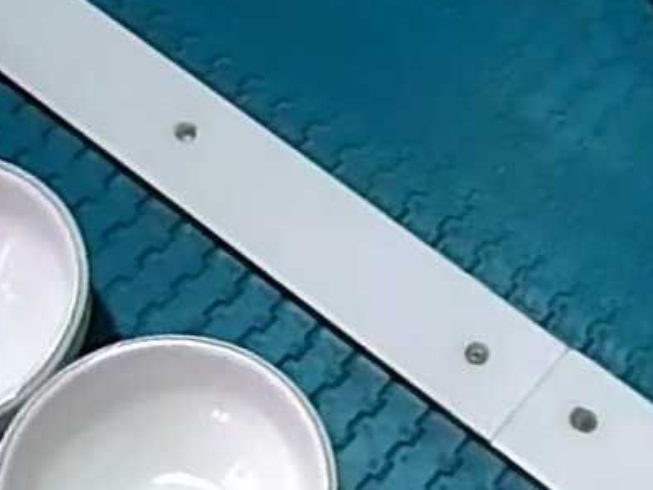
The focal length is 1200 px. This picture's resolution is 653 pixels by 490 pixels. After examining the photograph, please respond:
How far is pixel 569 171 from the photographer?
1.781ft

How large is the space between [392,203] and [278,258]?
57 millimetres

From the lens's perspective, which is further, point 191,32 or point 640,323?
point 191,32

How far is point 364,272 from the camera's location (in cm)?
51.1

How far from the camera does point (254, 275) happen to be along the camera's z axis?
1.674 feet

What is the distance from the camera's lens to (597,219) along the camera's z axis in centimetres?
53.0

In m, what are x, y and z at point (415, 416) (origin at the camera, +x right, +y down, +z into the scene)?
(0.035, 0.069, 0.476)

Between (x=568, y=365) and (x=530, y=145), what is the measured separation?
0.378 feet

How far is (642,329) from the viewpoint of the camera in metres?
0.499

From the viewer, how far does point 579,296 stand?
50.8 centimetres

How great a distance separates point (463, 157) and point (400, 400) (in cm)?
12.7

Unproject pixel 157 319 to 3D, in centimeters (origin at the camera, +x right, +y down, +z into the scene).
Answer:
(-6.9, 3.1, 49.2)

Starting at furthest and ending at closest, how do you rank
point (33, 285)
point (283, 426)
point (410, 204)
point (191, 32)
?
point (191, 32) > point (410, 204) > point (33, 285) > point (283, 426)

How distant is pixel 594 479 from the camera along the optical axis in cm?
46.0

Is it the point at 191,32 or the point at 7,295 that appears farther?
the point at 191,32

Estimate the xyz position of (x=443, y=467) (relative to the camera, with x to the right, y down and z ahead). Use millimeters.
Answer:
(46, 87, 465)

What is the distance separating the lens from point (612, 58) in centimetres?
57.0

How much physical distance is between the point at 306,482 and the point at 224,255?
5.02 inches

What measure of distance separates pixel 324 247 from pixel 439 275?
5.1 centimetres

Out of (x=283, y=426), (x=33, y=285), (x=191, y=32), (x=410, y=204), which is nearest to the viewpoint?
(x=283, y=426)

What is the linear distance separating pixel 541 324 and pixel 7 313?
0.711 feet

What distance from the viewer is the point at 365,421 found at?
1.552 ft

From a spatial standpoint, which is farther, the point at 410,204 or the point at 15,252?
the point at 410,204
